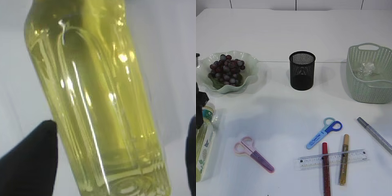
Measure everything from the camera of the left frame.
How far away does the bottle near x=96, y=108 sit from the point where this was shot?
17.0 centimeters

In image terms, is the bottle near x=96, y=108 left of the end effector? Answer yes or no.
Yes

